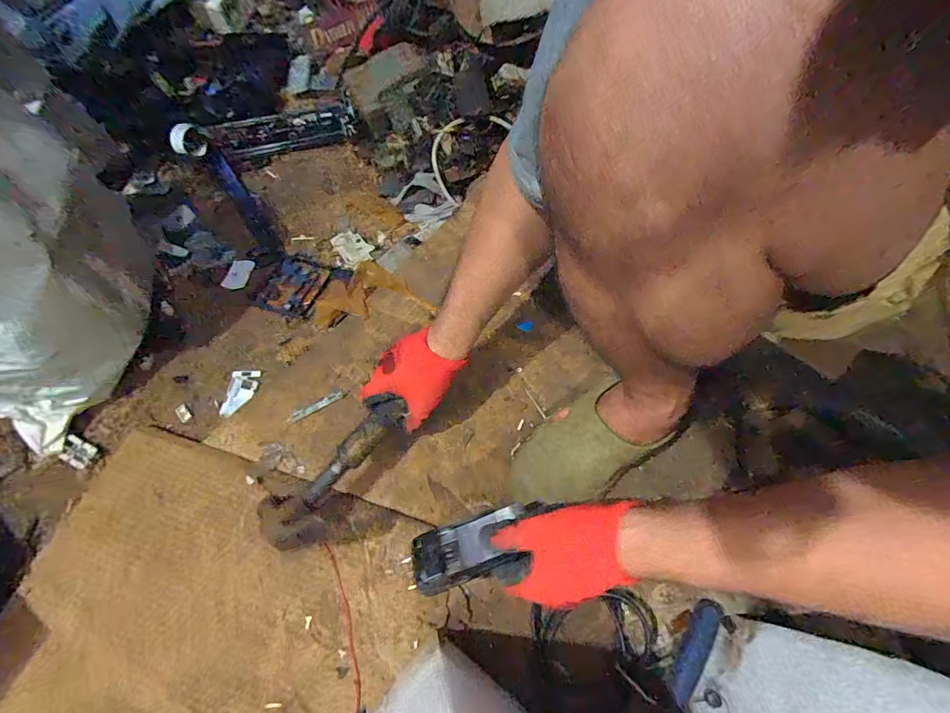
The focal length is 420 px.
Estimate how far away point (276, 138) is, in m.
0.74
